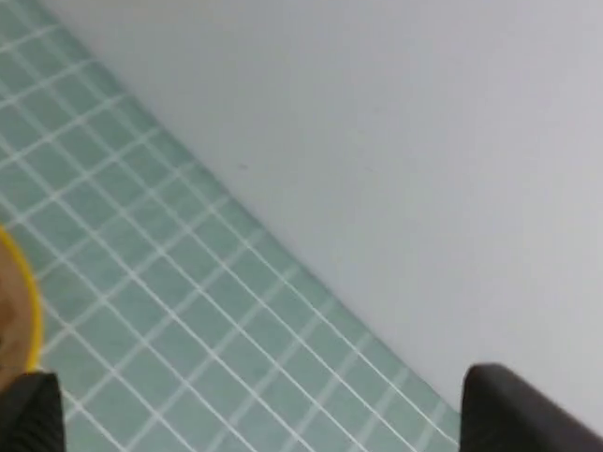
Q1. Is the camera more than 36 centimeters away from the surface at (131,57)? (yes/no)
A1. yes

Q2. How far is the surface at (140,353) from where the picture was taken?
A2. 66.4 centimeters

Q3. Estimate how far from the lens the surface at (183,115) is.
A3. 77.6 centimeters

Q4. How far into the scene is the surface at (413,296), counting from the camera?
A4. 75.7 centimeters

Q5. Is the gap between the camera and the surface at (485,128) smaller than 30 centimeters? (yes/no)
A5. no

